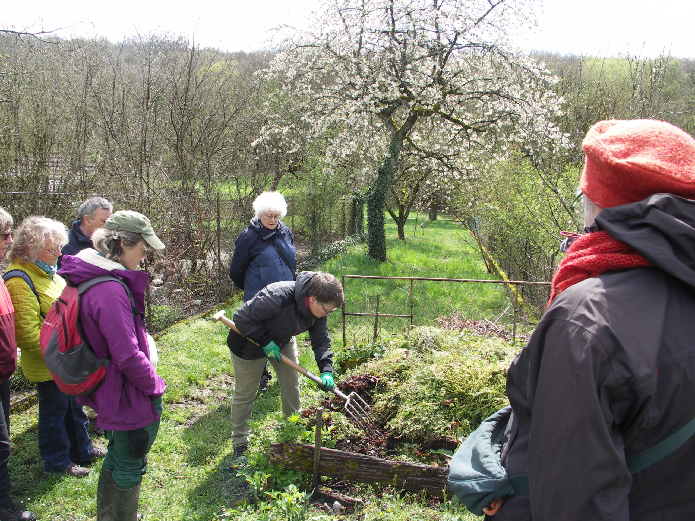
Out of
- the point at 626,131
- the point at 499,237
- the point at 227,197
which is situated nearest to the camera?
the point at 626,131

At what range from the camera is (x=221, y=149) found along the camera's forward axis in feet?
28.6

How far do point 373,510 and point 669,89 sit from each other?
11425 mm

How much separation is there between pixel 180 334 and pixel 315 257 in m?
5.74

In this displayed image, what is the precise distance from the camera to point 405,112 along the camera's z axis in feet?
40.4

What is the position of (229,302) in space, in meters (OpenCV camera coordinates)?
(-2.07, 0.73, 7.29)

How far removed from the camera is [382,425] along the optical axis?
358 cm

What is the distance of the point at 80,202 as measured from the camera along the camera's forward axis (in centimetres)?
564

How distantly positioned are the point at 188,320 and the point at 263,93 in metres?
9.31

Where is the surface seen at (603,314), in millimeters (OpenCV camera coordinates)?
(568, 120, 923)

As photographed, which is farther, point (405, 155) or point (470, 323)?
point (405, 155)

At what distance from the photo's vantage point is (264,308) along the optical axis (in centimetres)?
303

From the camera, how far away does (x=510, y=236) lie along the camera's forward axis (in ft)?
29.7

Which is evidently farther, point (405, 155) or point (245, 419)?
point (405, 155)

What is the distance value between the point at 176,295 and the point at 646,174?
691 centimetres

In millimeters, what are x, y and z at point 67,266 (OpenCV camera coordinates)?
(-1473, 32, 2186)

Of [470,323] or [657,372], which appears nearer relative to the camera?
[657,372]

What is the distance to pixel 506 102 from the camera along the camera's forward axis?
1085 cm

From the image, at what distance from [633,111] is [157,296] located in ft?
23.3

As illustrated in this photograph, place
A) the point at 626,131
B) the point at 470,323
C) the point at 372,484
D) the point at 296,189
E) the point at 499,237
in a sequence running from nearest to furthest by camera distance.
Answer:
the point at 626,131 < the point at 372,484 < the point at 470,323 < the point at 499,237 < the point at 296,189

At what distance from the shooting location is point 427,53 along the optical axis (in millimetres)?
10727

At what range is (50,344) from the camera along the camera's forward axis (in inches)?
86.8

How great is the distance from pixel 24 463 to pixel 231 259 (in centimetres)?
232
